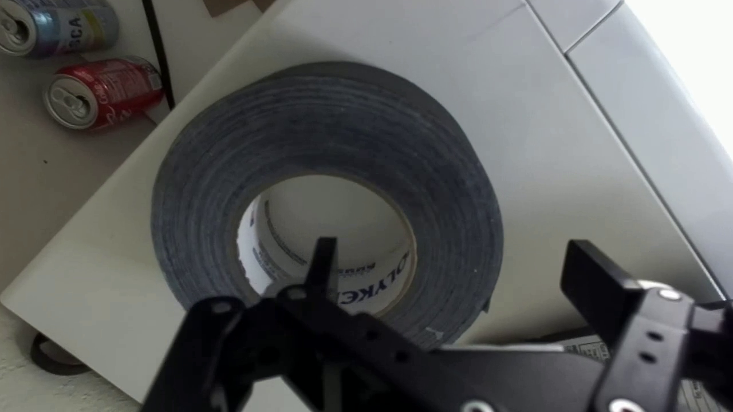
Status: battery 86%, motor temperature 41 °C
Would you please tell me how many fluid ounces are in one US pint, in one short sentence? There are 16 US fluid ounces in one US pint.
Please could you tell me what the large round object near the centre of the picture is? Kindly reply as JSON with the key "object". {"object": "roll of tape"}
Looking at this photo, what's the depth of the spot at pixel (601, 28), in inches? Leave out the unit. 7.2
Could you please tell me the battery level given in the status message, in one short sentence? The battery level is 86%.
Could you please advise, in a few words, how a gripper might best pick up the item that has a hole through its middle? Grip the ring's wall gently.
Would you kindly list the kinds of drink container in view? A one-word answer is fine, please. Cans
What's the camera depth reading for the tape at (446, 172), in inches? Leave out the unit. 6.5
